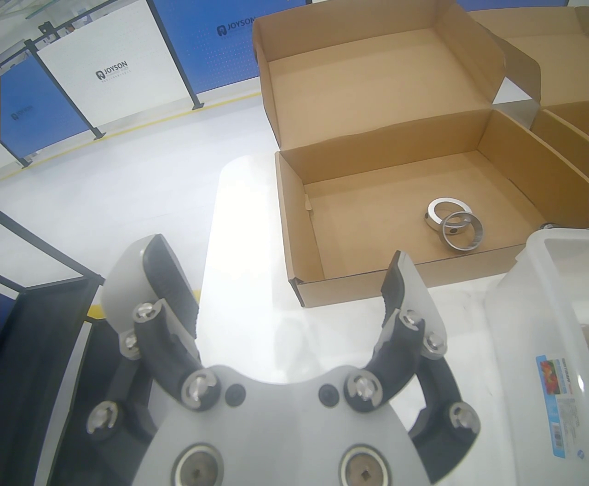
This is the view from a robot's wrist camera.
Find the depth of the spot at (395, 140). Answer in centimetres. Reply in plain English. The spot at (395, 140) has a depth from the camera of 31.7 cm.
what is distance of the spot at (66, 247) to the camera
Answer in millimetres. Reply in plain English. The distance between the lens and the spot at (66, 247) is 1604 mm.
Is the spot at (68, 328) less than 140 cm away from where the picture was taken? Yep.
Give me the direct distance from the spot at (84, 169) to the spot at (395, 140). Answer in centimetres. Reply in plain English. The Euclidean distance from the spot at (84, 169) to the spot at (395, 140) measures 322.2 cm.
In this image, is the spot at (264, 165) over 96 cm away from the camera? Nope.
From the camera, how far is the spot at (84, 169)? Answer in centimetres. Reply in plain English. Looking through the camera, the spot at (84, 169) is about 235.1 cm away.
